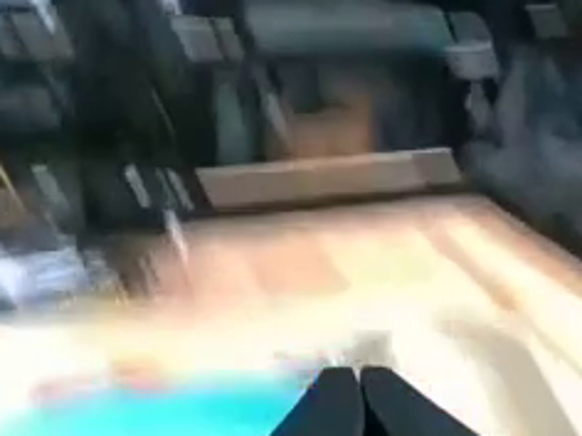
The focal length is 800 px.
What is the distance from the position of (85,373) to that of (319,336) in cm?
14.5

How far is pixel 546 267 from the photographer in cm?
61.5

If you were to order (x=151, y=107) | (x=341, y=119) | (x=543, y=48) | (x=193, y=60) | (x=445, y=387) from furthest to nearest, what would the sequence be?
(x=341, y=119), (x=543, y=48), (x=151, y=107), (x=193, y=60), (x=445, y=387)

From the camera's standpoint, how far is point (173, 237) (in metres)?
0.699

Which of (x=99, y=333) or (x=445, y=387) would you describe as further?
(x=99, y=333)

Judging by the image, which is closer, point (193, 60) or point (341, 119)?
point (193, 60)

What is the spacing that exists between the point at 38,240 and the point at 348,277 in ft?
0.846

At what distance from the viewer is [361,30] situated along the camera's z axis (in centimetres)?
111.2

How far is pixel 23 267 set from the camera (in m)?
0.605

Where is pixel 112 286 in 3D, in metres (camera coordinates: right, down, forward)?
(-0.130, 0.051, 0.579)

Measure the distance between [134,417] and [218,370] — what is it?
0.278ft

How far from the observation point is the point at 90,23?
1.795 feet

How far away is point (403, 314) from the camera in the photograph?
1.668 ft

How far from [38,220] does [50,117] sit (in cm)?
9.2

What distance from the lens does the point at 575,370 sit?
460mm

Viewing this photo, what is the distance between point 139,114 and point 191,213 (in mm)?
101

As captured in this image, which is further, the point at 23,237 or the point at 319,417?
the point at 23,237

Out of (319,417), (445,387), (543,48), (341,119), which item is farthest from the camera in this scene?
(341,119)

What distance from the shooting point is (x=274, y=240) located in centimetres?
68.8

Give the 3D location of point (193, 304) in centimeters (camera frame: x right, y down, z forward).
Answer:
(-6.9, 6.2, 56.9)

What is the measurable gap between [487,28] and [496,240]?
181.3 centimetres

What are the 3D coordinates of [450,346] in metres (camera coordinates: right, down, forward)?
(0.097, 0.078, 0.483)

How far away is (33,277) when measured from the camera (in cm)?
58.5
